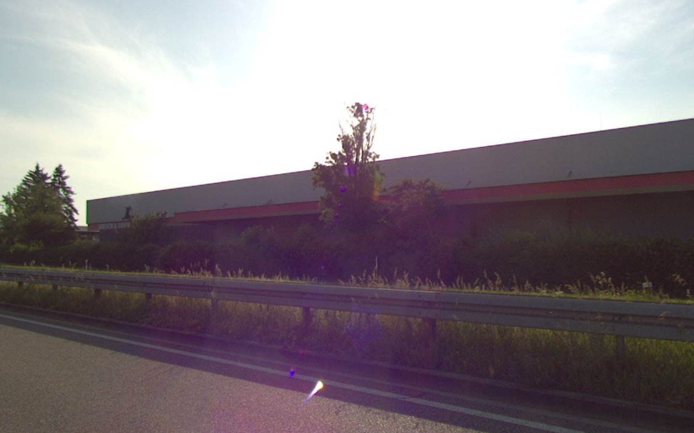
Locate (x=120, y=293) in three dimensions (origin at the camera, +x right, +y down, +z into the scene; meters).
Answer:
(-4.57, 1.51, 10.89)

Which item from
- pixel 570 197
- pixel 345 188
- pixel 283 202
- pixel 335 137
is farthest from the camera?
pixel 283 202

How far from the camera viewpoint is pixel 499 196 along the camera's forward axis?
35579mm

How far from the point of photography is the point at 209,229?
6116 cm

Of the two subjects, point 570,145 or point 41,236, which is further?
point 41,236

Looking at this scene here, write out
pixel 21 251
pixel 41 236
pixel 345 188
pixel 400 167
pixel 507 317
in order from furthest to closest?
pixel 21 251
pixel 41 236
pixel 400 167
pixel 345 188
pixel 507 317

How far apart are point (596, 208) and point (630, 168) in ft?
9.99

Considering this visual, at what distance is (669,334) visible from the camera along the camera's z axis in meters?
4.93

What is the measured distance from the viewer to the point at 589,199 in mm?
33506

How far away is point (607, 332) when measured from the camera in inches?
199

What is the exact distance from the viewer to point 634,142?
1366 inches

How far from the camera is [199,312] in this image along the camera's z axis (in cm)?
863

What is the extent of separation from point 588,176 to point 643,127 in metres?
4.12

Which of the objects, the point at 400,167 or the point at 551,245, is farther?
the point at 400,167

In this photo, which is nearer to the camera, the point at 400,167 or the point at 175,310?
the point at 175,310

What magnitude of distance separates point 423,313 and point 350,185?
30.4 metres

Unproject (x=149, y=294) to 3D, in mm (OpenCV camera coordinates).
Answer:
(-3628, 1393, 9906)

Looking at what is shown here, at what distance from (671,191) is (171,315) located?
28.9m

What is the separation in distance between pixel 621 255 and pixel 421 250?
10.8m

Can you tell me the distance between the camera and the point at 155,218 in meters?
55.4

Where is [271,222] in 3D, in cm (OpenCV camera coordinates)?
(-757, 61, 5481)

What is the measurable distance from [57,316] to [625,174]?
96.6 feet

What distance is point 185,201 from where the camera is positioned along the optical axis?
210ft
